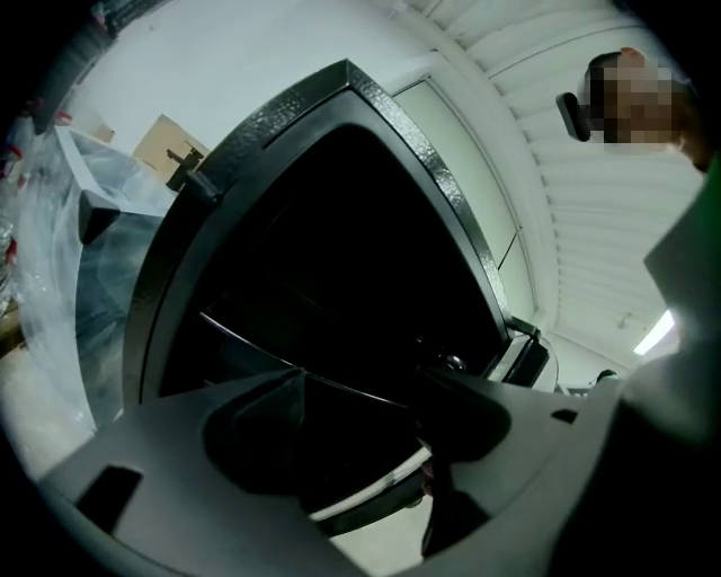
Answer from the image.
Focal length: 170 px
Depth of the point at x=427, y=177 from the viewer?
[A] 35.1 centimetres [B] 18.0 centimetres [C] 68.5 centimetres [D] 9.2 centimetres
[D] 9.2 centimetres
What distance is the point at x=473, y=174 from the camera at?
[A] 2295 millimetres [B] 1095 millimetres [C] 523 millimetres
[B] 1095 millimetres
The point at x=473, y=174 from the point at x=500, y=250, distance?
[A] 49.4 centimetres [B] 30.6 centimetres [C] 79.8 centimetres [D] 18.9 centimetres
[C] 79.8 centimetres
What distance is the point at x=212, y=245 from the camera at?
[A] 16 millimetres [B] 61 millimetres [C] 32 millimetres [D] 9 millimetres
[B] 61 millimetres
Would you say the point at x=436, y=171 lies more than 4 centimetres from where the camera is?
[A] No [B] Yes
[B] Yes
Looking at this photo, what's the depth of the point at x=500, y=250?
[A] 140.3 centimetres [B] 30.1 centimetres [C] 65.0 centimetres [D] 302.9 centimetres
[A] 140.3 centimetres
